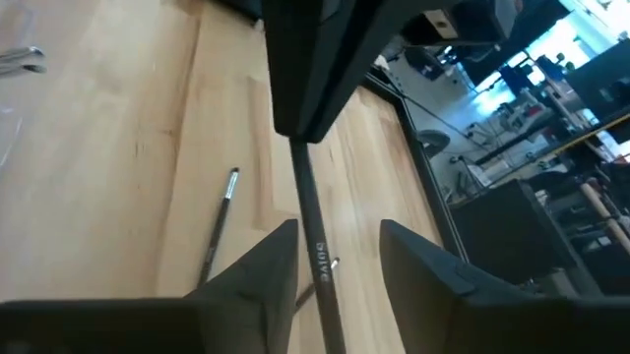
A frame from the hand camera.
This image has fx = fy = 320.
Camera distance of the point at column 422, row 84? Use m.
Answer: Looking through the camera, the point at column 422, row 84 is about 3.782 m away.
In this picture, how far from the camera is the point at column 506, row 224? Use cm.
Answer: The point at column 506, row 224 sits 203.6 cm from the camera.
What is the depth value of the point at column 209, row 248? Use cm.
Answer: Looking through the camera, the point at column 209, row 248 is about 24.3 cm away.
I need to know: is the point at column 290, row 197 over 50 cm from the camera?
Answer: No
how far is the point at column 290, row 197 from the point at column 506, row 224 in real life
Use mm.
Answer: The segment joining the point at column 506, row 224 and the point at column 290, row 197 has a length of 2146 mm.
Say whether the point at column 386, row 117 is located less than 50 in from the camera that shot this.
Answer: Yes
